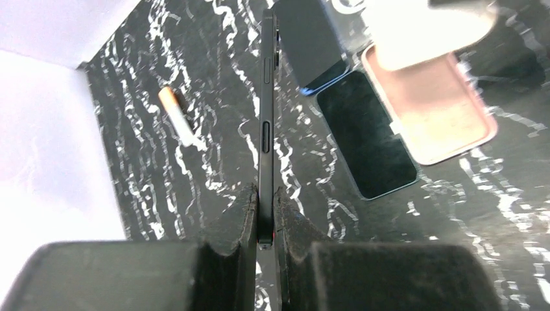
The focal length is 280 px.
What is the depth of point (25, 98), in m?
0.571
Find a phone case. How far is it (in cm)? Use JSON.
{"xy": [443, 123], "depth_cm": 28.8}
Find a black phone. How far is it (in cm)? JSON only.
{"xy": [270, 37], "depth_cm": 14.9}
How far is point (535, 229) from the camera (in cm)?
25.2
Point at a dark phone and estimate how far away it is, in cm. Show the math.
Location: (381, 164)
Endpoints: (338, 81), (393, 190)
Span in pixels = sqrt((393 - 338)^2 + (190 - 81)^2) = 122 px
Real span ≈ 14.4 cm
Depth = focal length * real span / span in pixels = 280 * 14.4 / 122 = 33.0 cm
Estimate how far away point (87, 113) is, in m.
0.653
